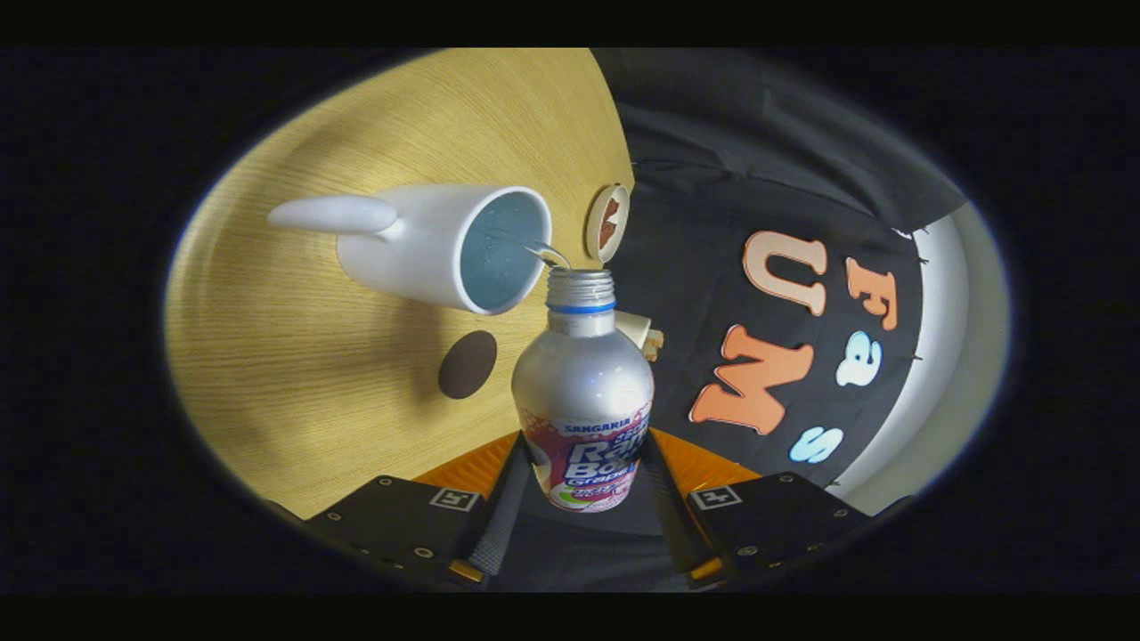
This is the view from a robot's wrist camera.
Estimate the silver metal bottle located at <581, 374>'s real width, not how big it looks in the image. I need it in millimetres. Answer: 59
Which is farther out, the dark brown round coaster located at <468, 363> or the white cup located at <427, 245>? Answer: dark brown round coaster
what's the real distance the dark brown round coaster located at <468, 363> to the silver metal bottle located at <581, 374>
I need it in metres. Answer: 0.256
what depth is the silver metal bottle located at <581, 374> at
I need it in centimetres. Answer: 10.5
